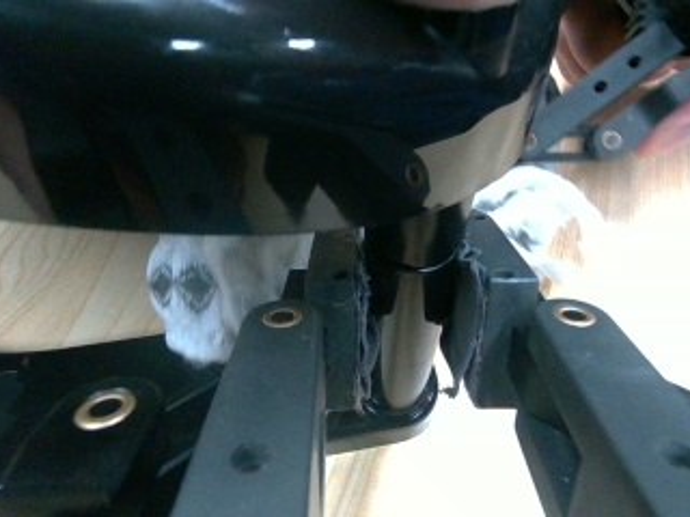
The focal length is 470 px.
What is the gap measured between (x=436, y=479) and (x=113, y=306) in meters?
0.116

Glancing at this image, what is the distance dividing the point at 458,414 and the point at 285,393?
0.289 feet

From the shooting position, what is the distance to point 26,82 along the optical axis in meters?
0.046

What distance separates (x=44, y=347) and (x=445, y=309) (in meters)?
0.130

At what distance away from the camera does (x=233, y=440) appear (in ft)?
0.176

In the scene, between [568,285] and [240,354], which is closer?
[240,354]

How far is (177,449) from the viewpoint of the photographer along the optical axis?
63 millimetres

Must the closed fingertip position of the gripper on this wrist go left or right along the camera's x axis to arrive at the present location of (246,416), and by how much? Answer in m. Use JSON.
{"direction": "left", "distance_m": 0.028}

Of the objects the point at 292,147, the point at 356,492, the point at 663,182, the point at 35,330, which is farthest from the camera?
the point at 663,182

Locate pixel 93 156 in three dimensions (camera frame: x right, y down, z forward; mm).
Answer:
(-24, -10, 45)

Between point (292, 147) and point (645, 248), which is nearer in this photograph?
point (292, 147)

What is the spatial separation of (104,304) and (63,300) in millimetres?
14

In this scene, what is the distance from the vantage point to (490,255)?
86 millimetres

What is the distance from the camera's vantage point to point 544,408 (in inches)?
2.82

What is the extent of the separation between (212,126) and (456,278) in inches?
2.29

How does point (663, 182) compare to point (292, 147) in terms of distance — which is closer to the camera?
point (292, 147)

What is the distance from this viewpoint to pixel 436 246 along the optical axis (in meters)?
0.084

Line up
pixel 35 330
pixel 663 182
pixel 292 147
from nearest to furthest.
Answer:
1. pixel 292 147
2. pixel 35 330
3. pixel 663 182

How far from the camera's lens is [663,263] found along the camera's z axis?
163 mm

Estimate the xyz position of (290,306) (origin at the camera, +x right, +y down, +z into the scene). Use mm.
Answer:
(-9, 8, 79)

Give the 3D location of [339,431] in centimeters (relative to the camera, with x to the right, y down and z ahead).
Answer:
(-0.1, 4.4, 11.7)

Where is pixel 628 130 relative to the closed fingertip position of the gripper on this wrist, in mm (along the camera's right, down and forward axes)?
(67, -44, 21)

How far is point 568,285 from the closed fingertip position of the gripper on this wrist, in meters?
0.078

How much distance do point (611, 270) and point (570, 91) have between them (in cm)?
7.2

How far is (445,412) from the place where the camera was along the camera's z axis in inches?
5.28

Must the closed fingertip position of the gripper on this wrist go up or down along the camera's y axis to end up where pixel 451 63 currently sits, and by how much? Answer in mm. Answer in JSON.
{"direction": "up", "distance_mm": 28}

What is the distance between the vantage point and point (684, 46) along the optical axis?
0.121m
